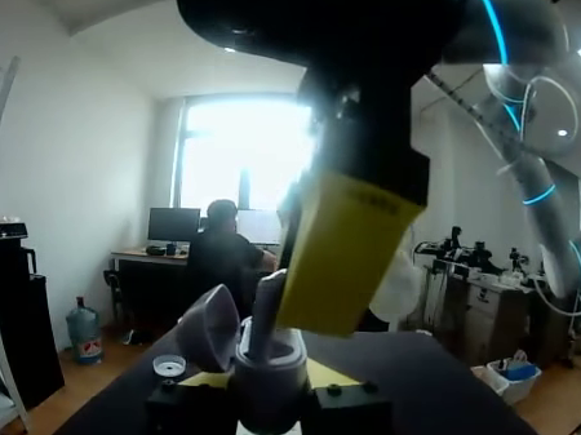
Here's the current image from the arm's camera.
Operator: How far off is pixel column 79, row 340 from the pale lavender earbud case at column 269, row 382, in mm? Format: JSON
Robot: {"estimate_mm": 2016}
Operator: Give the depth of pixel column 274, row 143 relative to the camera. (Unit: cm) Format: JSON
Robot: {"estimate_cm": 284.8}
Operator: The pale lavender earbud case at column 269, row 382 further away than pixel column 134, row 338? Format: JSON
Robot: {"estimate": false}
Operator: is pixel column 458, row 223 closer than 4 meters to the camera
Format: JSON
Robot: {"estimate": true}
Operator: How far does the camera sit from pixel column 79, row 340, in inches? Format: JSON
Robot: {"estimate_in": 50.9}
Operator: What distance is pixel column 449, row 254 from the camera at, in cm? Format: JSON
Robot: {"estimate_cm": 187.2}
